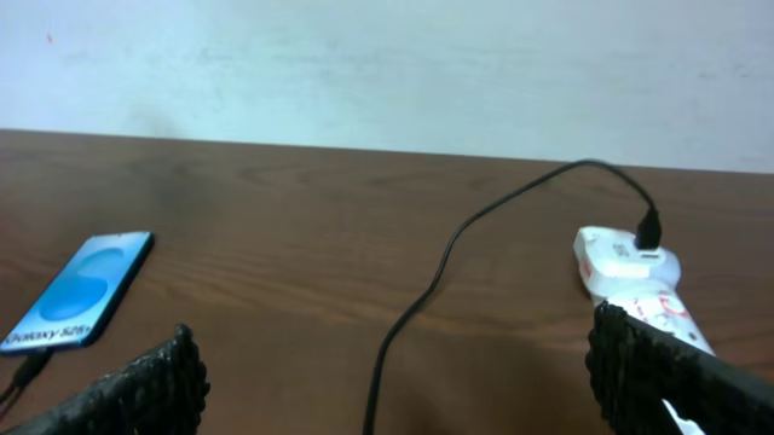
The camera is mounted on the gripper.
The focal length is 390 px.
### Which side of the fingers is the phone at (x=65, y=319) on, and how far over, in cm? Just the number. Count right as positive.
-28

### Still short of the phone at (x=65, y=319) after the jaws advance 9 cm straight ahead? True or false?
true

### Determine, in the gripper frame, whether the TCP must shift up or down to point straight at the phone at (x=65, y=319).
down

